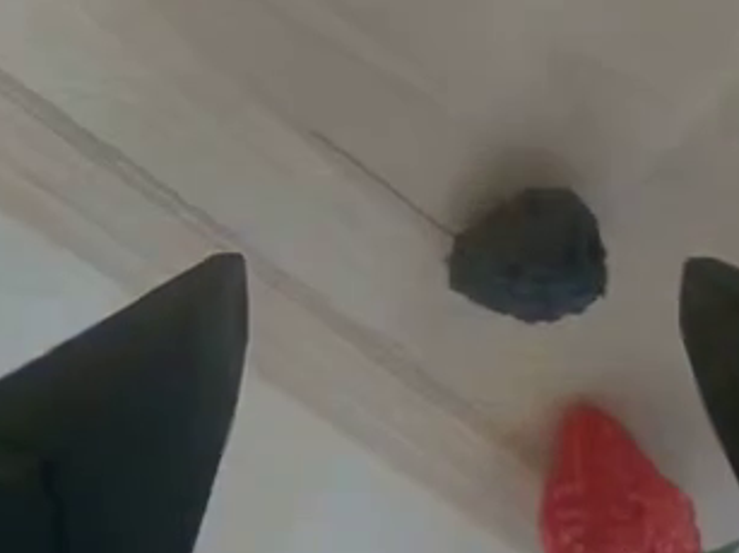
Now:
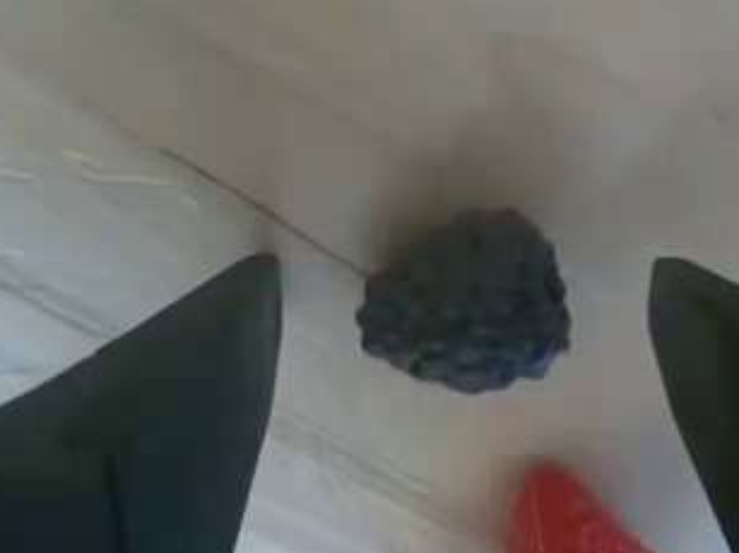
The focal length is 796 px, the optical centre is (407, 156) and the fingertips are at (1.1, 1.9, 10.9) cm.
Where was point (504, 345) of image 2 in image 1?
[554, 281]
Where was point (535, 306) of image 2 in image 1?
[580, 260]
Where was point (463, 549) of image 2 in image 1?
[512, 464]
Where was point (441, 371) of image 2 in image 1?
[506, 304]
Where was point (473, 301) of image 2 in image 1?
[531, 253]
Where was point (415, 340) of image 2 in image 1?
[486, 276]
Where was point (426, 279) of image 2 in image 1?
[495, 236]
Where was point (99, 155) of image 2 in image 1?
[267, 132]
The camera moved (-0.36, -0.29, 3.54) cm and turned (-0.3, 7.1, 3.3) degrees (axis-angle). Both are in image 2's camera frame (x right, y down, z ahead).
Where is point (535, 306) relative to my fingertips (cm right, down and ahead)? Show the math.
In image 1: (580, 260)
Lens distortion: small
Without the rotation = (580, 260) rotated by (0.3, -7.1, -3.3) degrees = (484, 247)
Parallax in y = 247 - 306 = -59 px
Pixels from centre = 247 - 156 = 91 px
Depth = (focal length × move down - pixels from centre × move ahead) / parallax = (796 × (-0.29) - 91 × 3.54) / (-59) = (-230.84 - 322.14) / (-59) = -552.98 / (-59) = 9.4 cm
Right of the camera = (x - centre x) × depth / focal length = (535 - 407) × 9.4 / 796 = 1.5 cm
Down from the camera = (y - centre y) × depth / focal length = (306 - 156) × 9.4 / 796 = 1.8 cm
From the fingertips = (right, down, depth) - fingertips = (1.5, 1.8, 9.4) - (1.1, 1.9, 10.9) = (0.4, -0.1, -1.5) cm
Between the fingers? yes
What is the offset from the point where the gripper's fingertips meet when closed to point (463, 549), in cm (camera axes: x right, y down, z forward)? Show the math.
In image 1: (512, 464)
Lens distortion: small
Without the rotation = (512, 464) rotated by (0.3, -7.1, -3.3) degrees = (430, 453)
Parallax in y = 453 - 549 = -96 px
Pixels from centre = 453 - 156 = 297 px
Depth = (focal length × move down - pixels from centre × move ahead) / parallax = (796 × (-0.29) - 297 × 3.54) / (-96) = (-230.84 - 1051.38) / (-96) = -1282.22 / (-96) = 13.4 cm
Right of the camera = (x - centre x) × depth / focal length = (463 - 407) × 13.4 / 796 = 0.9 cm
Down from the camera = (y - centre y) × depth / focal length = (549 - 156) × 13.4 / 796 = 6.6 cm
From the fingertips = (right, down, depth) - fingertips = (0.9, 6.6, 13.4) - (1.1, 1.9, 10.9) = (-0.2, 4.7, 2.5) cm
Between the fingers? no
